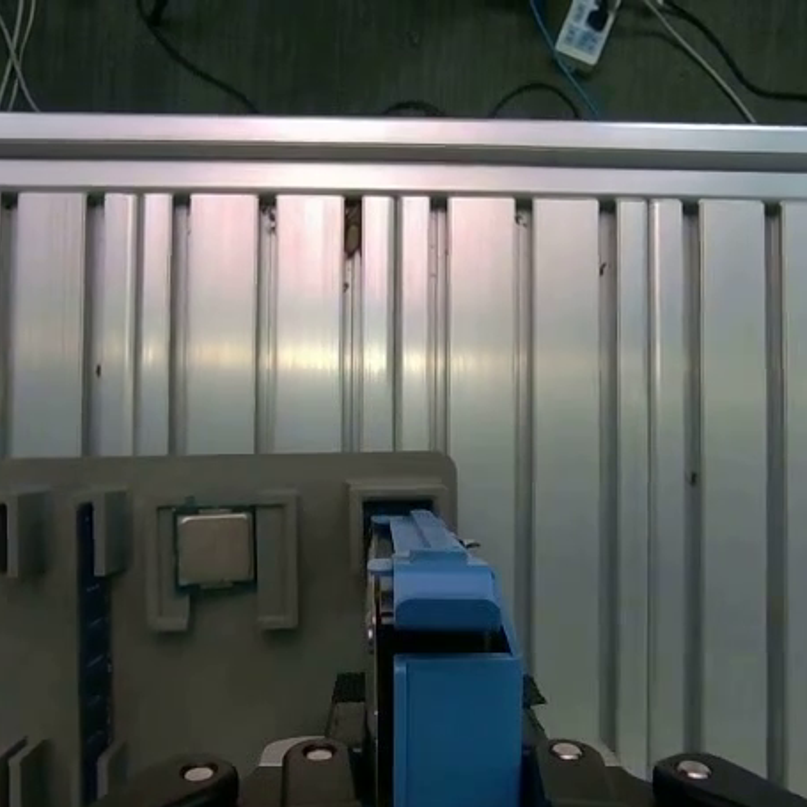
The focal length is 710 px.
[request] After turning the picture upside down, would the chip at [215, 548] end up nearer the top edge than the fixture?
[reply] no
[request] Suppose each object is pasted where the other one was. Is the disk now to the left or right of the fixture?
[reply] left
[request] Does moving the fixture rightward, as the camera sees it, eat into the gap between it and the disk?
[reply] yes
